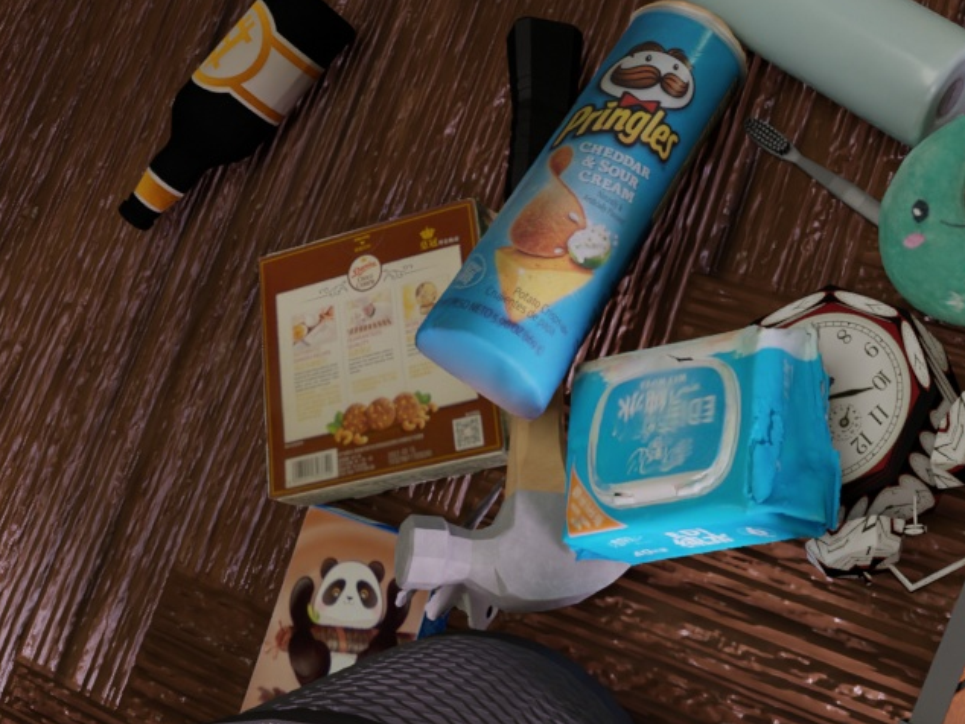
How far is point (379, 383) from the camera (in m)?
0.76
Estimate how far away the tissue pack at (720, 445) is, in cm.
63.5
